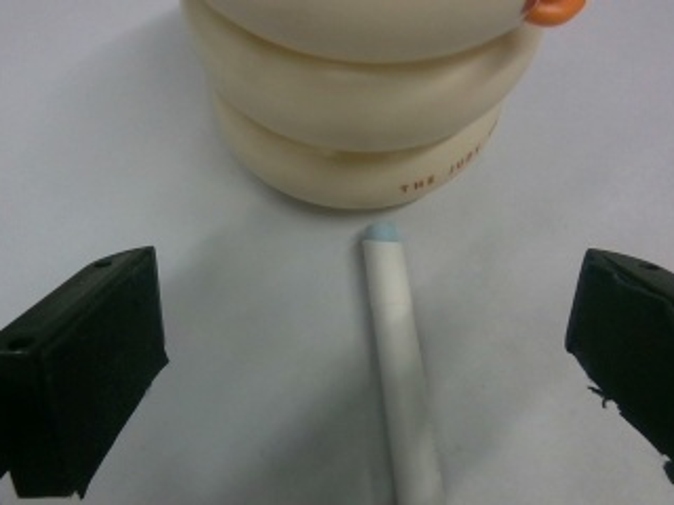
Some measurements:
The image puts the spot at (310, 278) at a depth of 15 cm.
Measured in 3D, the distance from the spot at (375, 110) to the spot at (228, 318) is 8 cm.
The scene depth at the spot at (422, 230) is 16 cm.
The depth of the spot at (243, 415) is 13 cm.
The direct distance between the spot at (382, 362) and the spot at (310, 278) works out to 4 cm.
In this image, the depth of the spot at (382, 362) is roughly 13 cm.
